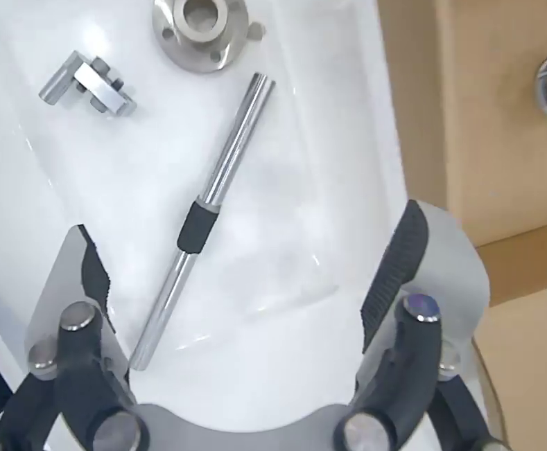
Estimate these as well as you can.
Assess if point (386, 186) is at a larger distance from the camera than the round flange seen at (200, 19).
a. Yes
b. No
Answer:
a. Yes
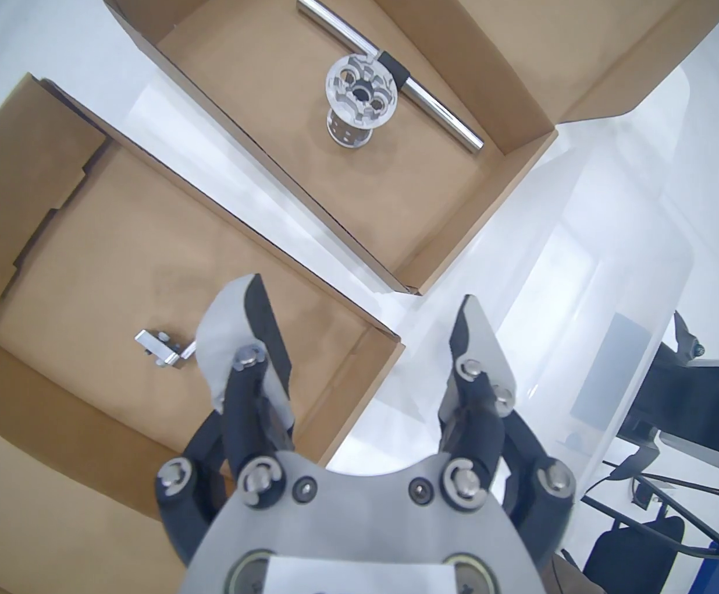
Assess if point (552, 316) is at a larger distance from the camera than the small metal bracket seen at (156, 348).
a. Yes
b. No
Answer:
a. Yes
